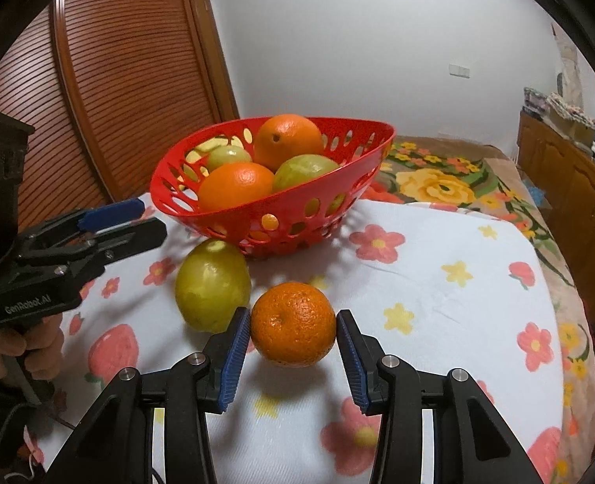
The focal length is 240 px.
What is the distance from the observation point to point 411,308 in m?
0.166

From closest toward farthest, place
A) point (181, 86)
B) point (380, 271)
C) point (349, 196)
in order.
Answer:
1. point (349, 196)
2. point (380, 271)
3. point (181, 86)

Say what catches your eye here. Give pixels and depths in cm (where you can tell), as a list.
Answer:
- mandarin (293, 324): 10.5 cm
- red basket (189, 210)

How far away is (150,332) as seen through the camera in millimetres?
181

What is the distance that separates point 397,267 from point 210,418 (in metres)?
0.190

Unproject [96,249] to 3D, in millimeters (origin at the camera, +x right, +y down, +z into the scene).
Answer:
(-103, 2, 93)

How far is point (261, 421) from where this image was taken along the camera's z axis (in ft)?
0.395

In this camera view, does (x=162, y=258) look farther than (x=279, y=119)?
Yes

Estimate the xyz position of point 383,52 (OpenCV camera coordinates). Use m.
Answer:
(0.653, -1.433, 1.322)

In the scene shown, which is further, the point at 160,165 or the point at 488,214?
the point at 488,214

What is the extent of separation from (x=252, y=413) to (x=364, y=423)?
7.2cm

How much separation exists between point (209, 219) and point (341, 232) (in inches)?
5.60

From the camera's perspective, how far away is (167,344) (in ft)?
0.559

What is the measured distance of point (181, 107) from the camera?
890 millimetres

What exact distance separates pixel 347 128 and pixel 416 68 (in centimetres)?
179.0

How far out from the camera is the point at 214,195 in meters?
0.209

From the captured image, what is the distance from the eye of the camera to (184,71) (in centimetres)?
83.4

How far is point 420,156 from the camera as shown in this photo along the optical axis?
3.192ft
